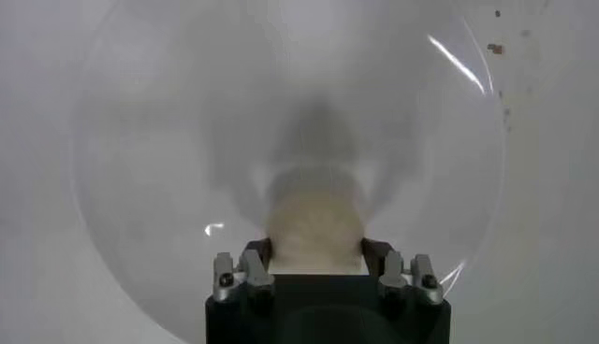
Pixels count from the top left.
distance the plate located at (140,140) and the point at (468,47)
253 mm
How far is the plate located at (140,140) from where the picture was taken?
223 mm, roughly.
Compare the point at (430,217) with the point at (119,50): which one is closer to the camera?
The point at (119,50) sits closer.
Give me the depth of the point at (468,47).
It's 227 mm away.
